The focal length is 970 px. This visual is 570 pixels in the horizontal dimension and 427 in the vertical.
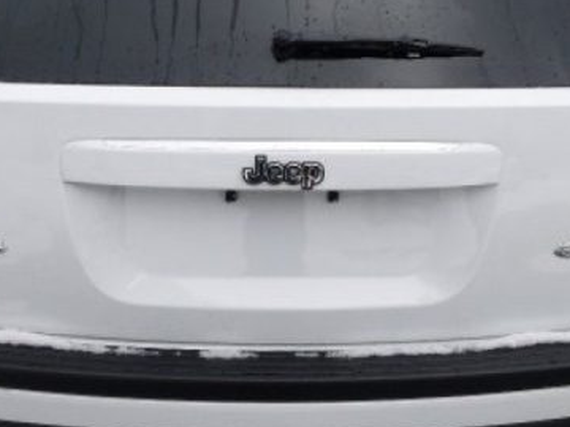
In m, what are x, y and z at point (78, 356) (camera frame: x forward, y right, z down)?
(2.12, -0.44, 0.30)

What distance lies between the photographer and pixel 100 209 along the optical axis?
2.05 metres

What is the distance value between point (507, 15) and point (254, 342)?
911 millimetres

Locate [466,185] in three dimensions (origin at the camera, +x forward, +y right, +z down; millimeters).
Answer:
(2045, 381, -60)

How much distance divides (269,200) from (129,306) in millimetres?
381

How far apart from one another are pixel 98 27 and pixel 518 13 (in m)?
0.93

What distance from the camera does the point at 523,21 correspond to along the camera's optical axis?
2.13 meters

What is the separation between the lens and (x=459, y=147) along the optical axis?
2023 millimetres

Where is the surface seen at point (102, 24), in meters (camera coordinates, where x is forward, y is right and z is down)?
(2.09, -0.40, -0.41)

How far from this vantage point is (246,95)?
2004mm

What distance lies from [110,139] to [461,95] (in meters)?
0.74

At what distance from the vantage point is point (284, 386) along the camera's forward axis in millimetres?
2073

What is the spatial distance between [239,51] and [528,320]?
862 millimetres

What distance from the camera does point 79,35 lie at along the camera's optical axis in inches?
81.9

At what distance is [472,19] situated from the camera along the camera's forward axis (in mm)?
2127

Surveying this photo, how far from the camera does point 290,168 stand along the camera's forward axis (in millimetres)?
1995

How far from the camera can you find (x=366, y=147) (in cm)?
200

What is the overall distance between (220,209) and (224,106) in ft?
0.72
